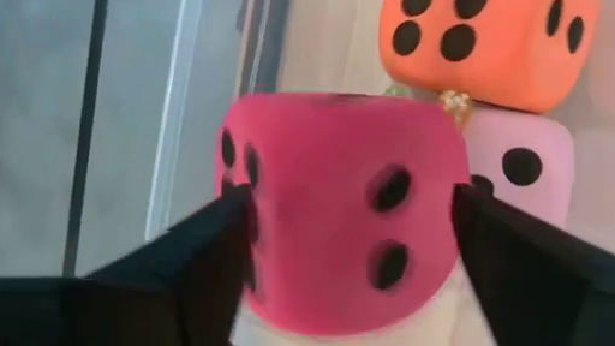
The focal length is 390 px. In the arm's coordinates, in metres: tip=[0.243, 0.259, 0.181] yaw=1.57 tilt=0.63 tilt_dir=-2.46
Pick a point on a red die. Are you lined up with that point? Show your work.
Red die: pixel (334, 208)
Where the gripper would land if lowered vertically: (348, 200)
Offset right in the picture ≈ -0.001 m
Offset up in the picture ≈ -0.001 m
Picture right, in the arm's axes = (cos(yaw), sin(yaw)) = (cos(1.57), sin(1.57)) = (0.001, 1.000)
Picture up, in the arm's axes = (-sin(yaw), cos(yaw)) = (-1.000, 0.001)
Move = offset right · picture right + offset up · picture up = -0.001 · (0.001, 1.000) + (-0.001) · (-1.000, 0.001) = (0.001, -0.001) m
Target = tip + move = (0.243, 0.259) + (0.001, -0.001) = (0.244, 0.258) m
Length of the move = √(0.001² + (-0.001)²) = 0.001 m
Lined up (within 0.02 m)? 0.001 < 0.02, so yes
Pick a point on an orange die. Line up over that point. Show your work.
Orange die: pixel (490, 10)
Where the gripper would land if lowered vertically: (348, 200)
Offset right in the picture ≈ 0.041 m
Offset up in the picture ≈ 0.080 m
Picture right, in the arm's axes = (cos(yaw), sin(yaw)) = (cos(1.57), sin(1.57)) = (0.001, 1.000)
Picture up, in the arm's axes = (-sin(yaw), cos(yaw)) = (-1.000, 0.001)
Move = offset right · picture right + offset up · picture up = 0.041 · (0.001, 1.000) + 0.080 · (-1.000, 0.001) = (-0.080, 0.041) m
Target = tip + move = (0.243, 0.259) + (-0.080, 0.041) = (0.163, 0.300) m
Length of the move = √((-0.080)² + 0.041²) = 0.090 m
Already lined up (within 0.02 m)? 0.090 ≥ 0.02, so no
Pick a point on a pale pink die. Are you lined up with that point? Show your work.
Pale pink die: pixel (520, 173)
Where the gripper would land if lowered vertically: (348, 200)
Offset right in the picture ≈ 0.049 m
Offset up in the picture ≈ 0.009 m
Picture right, in the arm's axes = (cos(yaw), sin(yaw)) = (cos(1.57), sin(1.57)) = (0.001, 1.000)
Picture up, in the arm's axes = (-sin(yaw), cos(yaw)) = (-1.000, 0.001)
Move = offset right · picture right + offset up · picture up = 0.049 · (0.001, 1.000) + 0.009 · (-1.000, 0.001) = (-0.009, 0.049) m
Target = tip + move = (0.243, 0.259) + (-0.009, 0.049) = (0.234, 0.308) m
Length of the move = √((-0.009)² + 0.049²) = 0.050 m
Lined up (within 0.02 m)? 0.050 ≥ 0.02, so no
